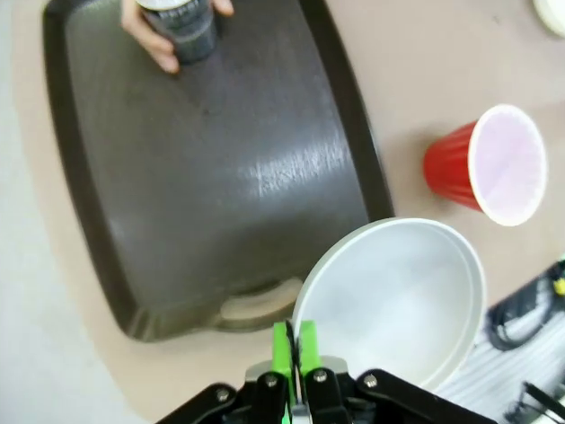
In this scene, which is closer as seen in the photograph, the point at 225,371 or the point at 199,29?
the point at 199,29

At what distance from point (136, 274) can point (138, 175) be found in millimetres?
98

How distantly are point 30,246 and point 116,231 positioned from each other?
0.392ft

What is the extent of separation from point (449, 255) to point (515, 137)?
18.4cm

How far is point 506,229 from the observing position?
344 mm

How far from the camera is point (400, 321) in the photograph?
15.9 centimetres

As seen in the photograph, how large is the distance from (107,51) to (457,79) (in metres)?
0.385

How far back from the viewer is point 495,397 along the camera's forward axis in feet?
1.814

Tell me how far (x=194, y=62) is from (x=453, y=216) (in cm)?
31.7

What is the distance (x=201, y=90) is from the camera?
0.944ft

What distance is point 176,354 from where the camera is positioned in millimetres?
313

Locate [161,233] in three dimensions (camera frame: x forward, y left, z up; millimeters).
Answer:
(298, 116, -20)

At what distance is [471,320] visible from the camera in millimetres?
147

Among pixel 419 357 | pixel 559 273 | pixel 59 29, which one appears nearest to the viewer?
pixel 419 357

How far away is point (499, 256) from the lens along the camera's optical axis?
1.137 feet

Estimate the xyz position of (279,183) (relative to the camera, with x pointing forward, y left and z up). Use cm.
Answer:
(30.5, 0.3, 2.7)

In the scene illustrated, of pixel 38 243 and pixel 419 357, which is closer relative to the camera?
pixel 419 357

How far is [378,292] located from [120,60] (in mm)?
310

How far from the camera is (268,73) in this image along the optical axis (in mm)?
293

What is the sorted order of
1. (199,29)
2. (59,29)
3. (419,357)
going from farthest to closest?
(59,29), (199,29), (419,357)

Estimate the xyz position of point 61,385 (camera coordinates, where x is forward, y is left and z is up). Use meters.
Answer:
(0.304, 0.282, -0.221)

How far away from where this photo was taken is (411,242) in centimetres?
14.6

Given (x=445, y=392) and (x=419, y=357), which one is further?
(x=445, y=392)
